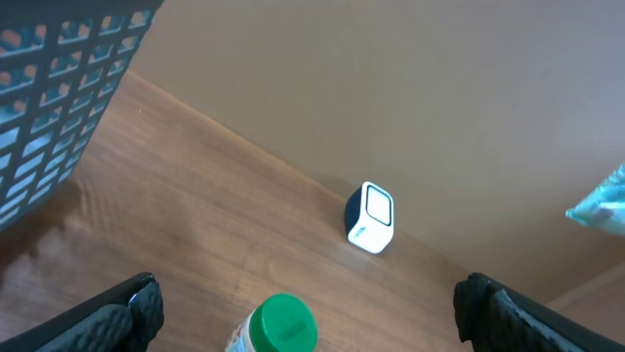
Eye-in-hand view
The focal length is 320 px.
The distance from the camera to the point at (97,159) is 42.2 centimetres.
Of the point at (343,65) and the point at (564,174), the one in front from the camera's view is the point at (343,65).
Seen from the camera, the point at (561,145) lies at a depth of 67.7 centimetres.
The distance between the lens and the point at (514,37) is 56.6 centimetres.
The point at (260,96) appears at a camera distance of 64.3 centimetres.
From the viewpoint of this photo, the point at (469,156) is 70.1 centimetres away.
